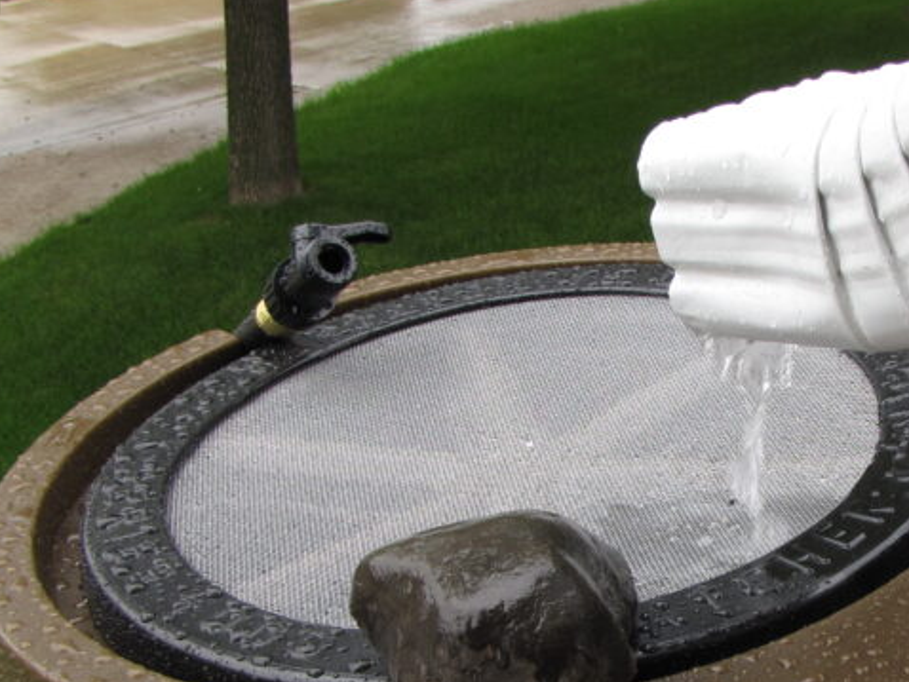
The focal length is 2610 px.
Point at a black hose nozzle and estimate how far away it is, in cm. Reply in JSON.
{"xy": [307, 278], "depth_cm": 136.5}
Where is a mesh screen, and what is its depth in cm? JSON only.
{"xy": [512, 447], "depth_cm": 128.7}
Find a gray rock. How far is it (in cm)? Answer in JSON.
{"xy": [501, 622], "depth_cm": 99.8}
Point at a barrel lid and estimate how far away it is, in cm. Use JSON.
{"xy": [493, 441], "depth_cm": 129.6}
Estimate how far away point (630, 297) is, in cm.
146.6
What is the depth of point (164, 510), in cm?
124.0
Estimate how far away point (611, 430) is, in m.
1.304
